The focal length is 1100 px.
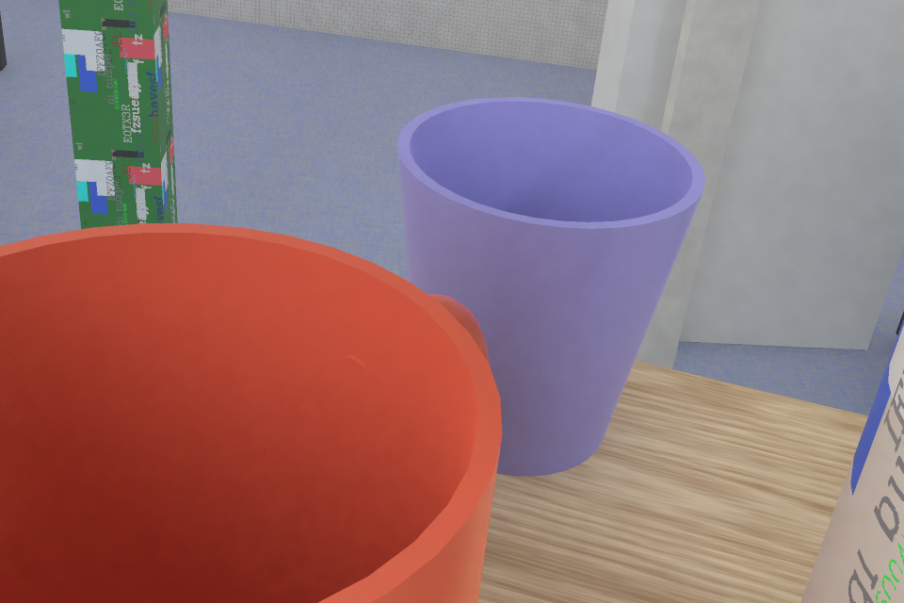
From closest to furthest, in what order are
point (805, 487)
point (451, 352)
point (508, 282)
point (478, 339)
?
point (451, 352)
point (478, 339)
point (508, 282)
point (805, 487)

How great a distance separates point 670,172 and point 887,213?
5.749 feet

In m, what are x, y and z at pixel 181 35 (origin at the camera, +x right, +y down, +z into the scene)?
(-0.778, -0.764, 3.159)

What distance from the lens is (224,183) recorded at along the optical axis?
2.39m

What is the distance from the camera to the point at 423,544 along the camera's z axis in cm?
11.8

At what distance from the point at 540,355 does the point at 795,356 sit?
184.7 cm

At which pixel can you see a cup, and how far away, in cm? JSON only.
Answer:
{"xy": [543, 272], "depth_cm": 24.4}

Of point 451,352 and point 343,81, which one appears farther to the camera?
point 343,81

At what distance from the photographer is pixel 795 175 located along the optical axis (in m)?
1.84

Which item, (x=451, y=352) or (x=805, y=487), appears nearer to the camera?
(x=451, y=352)

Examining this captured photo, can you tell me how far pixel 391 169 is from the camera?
252.5 cm

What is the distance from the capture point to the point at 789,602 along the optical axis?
258mm

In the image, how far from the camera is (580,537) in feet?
0.89

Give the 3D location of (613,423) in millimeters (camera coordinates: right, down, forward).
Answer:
(46, 34, 310)

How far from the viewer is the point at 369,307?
167mm

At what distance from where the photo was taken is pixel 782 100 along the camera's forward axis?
176.5 centimetres

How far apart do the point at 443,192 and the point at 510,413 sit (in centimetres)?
6.1

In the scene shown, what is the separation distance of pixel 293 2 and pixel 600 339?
316.9 cm
